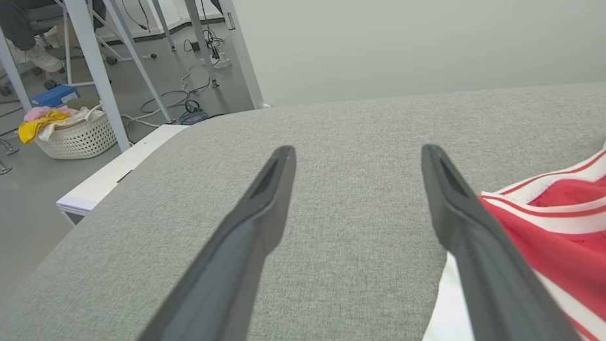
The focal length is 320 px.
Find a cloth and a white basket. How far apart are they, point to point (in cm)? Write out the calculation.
Cloth: pixel (30, 127), depth ≈ 106.7 cm
White basket: pixel (83, 139), depth ≈ 112.7 cm
Offset across the image ≈ 15.3 cm
Depth offset = 112.7 - 106.7 = 6.0 cm
Total distance = √(offset across the image² + depth offset²) = √(15.3² + 6.0²) = 16.4 cm
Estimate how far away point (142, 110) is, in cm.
149.8
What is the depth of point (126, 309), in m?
0.223
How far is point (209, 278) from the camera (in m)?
0.061
